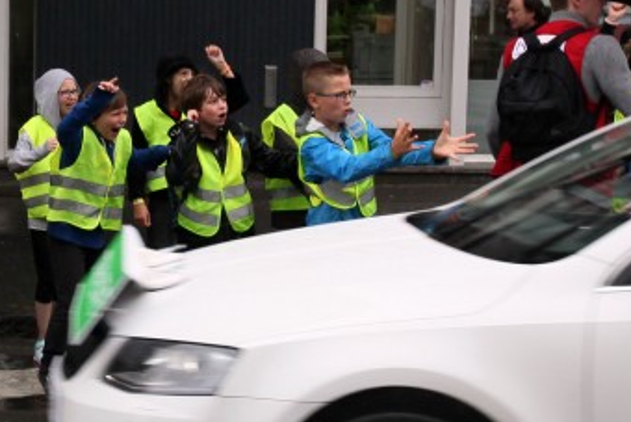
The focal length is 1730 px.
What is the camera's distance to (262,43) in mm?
15244

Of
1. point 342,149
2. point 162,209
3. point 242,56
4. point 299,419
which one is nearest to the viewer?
point 299,419

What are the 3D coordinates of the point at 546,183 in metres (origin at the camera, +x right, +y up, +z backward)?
(0.74, 0.09, -5.58)

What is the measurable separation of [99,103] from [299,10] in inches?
290

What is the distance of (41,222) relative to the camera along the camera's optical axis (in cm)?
903

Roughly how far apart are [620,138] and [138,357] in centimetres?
178

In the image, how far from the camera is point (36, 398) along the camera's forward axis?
8450 mm

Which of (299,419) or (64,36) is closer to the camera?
(299,419)

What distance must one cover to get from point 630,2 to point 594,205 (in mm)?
4513

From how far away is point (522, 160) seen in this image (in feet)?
26.7

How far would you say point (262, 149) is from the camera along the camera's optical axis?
26.3ft

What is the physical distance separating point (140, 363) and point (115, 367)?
101 millimetres

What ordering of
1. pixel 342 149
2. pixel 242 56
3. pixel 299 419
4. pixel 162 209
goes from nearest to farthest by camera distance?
pixel 299 419
pixel 342 149
pixel 162 209
pixel 242 56

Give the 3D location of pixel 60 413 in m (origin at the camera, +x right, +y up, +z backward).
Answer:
(-0.76, -0.61, -5.15)

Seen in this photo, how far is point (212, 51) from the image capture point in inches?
326

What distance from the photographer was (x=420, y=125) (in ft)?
50.8

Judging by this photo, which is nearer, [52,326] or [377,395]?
[377,395]

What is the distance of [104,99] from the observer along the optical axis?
7.94 m

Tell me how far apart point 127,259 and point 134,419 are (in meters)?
0.69

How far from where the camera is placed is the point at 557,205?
5335mm

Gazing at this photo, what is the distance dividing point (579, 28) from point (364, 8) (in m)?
7.50

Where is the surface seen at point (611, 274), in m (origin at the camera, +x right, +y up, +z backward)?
(0.82, -0.17, -4.78)

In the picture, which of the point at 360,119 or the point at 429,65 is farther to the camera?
the point at 429,65
